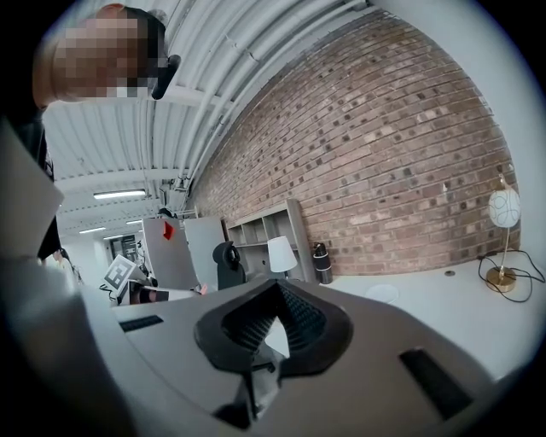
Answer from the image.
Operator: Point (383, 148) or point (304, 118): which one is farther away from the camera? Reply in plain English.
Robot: Point (304, 118) is farther.
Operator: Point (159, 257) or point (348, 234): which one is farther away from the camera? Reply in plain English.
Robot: Point (159, 257) is farther.
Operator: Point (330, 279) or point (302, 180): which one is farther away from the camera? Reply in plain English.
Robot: Point (302, 180) is farther.
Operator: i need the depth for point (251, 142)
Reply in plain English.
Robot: Depth: 121.0 cm.
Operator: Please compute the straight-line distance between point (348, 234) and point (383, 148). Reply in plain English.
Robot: 51.4 cm or so.
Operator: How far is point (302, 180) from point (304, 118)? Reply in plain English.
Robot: 46.2 cm or so.
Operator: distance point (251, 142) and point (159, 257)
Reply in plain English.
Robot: ~149.9 cm
